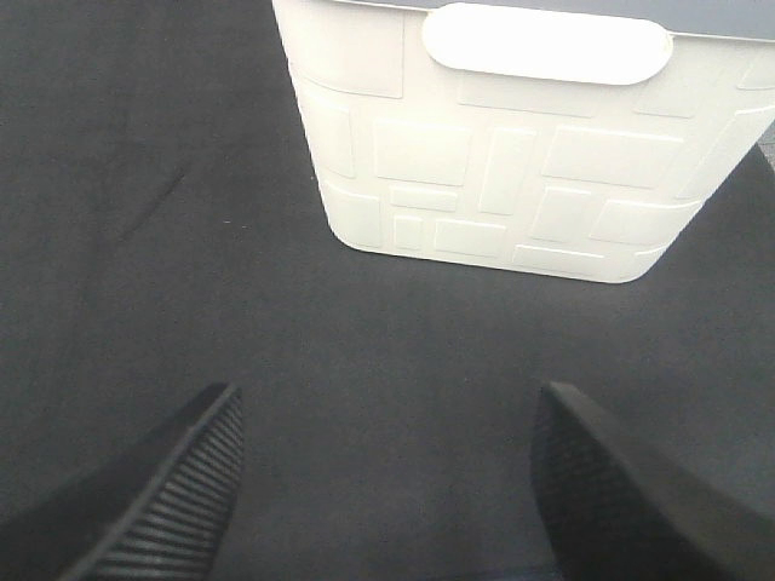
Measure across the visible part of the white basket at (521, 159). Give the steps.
Physical size ≈ 20.8 cm
Opposite edges: (308, 142), (757, 142)
Apparent size = 757 - 308 = 449 px
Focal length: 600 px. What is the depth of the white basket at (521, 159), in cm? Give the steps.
Depth = focal length × physical size / apparent size = 600 × 20.8 / 449 = 27.8 cm
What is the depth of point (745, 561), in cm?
6.4
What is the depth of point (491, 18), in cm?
22.5
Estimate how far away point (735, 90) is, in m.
0.241
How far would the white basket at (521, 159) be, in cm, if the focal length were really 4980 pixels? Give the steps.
Depth = focal length × physical size / apparent size = 4980 × 20.8 / 449 = 230.7 cm
